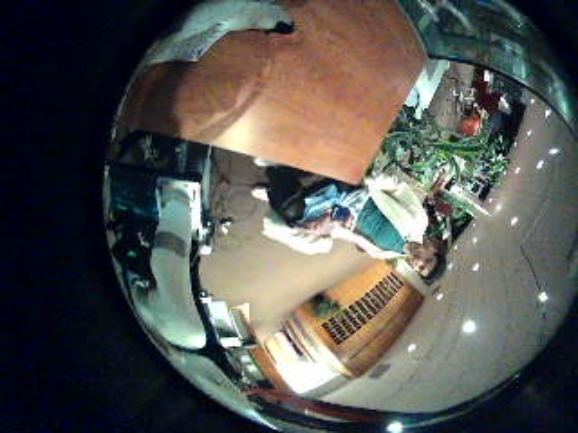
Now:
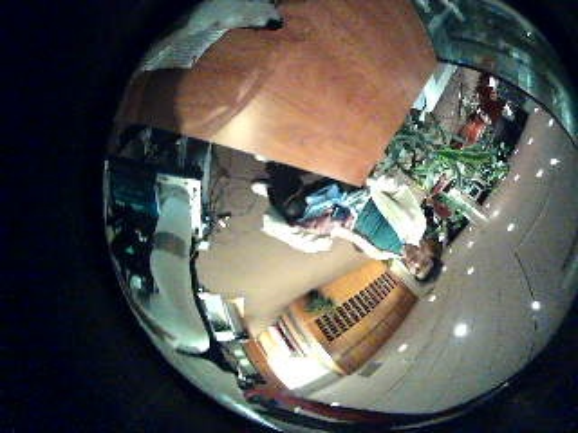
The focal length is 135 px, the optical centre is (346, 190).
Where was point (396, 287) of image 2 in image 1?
[402, 287]
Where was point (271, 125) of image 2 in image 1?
[269, 127]
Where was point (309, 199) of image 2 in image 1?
[308, 200]
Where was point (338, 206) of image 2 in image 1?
[338, 206]
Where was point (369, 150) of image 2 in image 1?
[364, 148]
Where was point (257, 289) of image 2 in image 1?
[262, 294]
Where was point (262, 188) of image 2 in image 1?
[263, 193]
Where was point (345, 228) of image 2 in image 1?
[346, 228]
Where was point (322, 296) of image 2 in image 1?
[328, 300]
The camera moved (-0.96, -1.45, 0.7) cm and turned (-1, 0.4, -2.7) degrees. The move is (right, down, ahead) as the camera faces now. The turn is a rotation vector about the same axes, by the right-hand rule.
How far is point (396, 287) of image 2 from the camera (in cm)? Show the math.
Same point in image 1: (402, 287)
Lens distortion: too large to triangulate
Depth by eye ≈ 448.6 cm
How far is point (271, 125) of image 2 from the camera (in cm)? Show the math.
Same point in image 1: (269, 127)
Lens distortion: too large to triangulate
Depth by eye ≈ 21.7 cm
